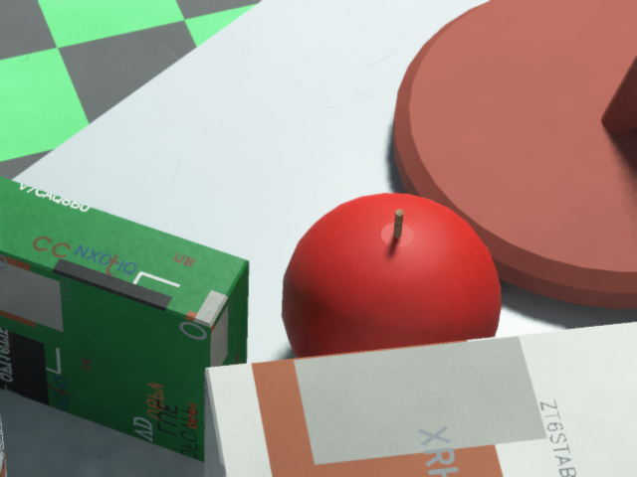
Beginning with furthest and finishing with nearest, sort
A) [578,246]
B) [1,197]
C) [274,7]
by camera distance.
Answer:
[274,7]
[578,246]
[1,197]

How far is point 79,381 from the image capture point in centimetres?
71.3

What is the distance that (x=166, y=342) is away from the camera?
26.77 inches

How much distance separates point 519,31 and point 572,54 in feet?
0.07

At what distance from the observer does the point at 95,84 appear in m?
0.83

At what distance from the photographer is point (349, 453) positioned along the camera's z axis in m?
0.53

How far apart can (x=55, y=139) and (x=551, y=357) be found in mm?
302

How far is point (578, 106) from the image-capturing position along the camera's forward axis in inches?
31.59

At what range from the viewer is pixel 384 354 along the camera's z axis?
552 mm

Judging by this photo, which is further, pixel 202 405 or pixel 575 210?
pixel 575 210

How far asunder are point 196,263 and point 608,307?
0.15 metres

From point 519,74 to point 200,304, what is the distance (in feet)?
0.63

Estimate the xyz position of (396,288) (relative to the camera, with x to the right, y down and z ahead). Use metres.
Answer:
(0.023, 0.015, 0.690)

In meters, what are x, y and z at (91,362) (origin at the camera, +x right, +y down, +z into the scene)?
(-0.069, 0.038, 0.703)

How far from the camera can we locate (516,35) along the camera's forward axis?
2.707 feet

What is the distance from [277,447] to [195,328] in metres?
0.14

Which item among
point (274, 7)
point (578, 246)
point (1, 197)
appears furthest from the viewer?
point (274, 7)

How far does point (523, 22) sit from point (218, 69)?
4.37 inches

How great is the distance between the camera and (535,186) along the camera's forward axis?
0.78 metres

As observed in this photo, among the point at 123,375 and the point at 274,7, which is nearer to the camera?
the point at 123,375

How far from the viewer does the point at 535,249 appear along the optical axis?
29.84 inches

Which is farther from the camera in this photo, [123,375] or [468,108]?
[468,108]

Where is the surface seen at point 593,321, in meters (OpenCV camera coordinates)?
(0.091, 0.027, 0.762)
